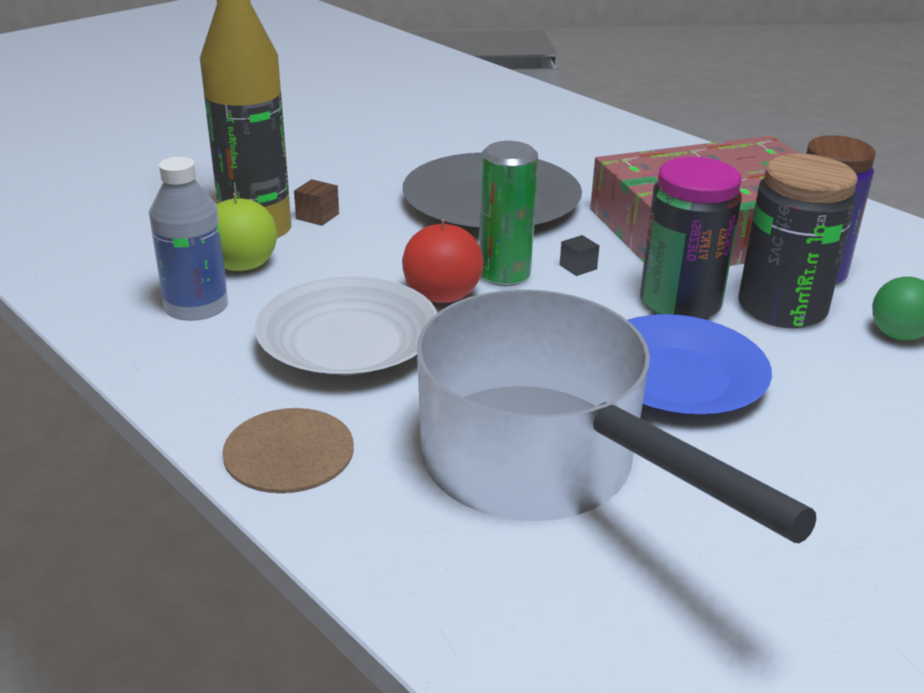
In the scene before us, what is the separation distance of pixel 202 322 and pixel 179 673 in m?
0.854

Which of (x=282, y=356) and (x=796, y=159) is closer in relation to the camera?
(x=282, y=356)

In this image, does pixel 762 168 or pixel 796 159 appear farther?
pixel 762 168

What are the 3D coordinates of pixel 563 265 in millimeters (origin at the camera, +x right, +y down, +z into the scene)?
(103, -83, 1067)

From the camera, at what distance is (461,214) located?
1.158 meters

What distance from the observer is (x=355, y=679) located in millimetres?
1610

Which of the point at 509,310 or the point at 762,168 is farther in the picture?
the point at 762,168

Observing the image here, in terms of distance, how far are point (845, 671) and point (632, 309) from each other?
43.5 cm

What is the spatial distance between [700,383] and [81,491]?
1.425 metres

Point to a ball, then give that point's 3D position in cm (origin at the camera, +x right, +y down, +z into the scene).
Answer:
(900, 308), at (38.9, -3.4, 93.1)

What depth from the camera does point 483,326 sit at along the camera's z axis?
2.776 ft

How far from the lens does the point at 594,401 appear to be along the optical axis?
863 millimetres

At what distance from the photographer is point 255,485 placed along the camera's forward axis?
2.537 feet

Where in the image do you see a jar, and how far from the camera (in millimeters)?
(691, 236), 931 millimeters

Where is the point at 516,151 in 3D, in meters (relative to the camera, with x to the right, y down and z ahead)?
(0.051, -0.182, 0.977)

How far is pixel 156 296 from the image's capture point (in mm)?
1006

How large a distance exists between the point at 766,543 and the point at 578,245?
1.334 feet

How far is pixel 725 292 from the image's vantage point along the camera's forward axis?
1032mm

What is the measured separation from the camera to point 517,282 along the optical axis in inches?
40.56
